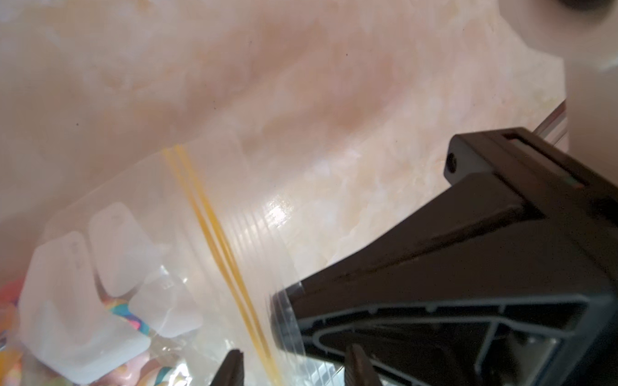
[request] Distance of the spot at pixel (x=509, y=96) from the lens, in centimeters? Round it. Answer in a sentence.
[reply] The spot at pixel (x=509, y=96) appears at a camera distance of 32 cm.
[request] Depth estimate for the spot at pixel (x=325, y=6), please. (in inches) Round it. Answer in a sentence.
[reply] The spot at pixel (x=325, y=6) sits 8 in from the camera.
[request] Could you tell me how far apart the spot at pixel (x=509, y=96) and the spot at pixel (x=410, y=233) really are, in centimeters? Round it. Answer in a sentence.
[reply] The Euclidean distance from the spot at pixel (x=509, y=96) to the spot at pixel (x=410, y=233) measures 30 cm.
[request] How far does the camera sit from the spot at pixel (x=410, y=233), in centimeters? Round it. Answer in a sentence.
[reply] From the lens, the spot at pixel (x=410, y=233) is about 10 cm away.
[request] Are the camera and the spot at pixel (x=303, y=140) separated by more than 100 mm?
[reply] yes
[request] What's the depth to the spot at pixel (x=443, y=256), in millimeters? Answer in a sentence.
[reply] The depth of the spot at pixel (x=443, y=256) is 90 mm.
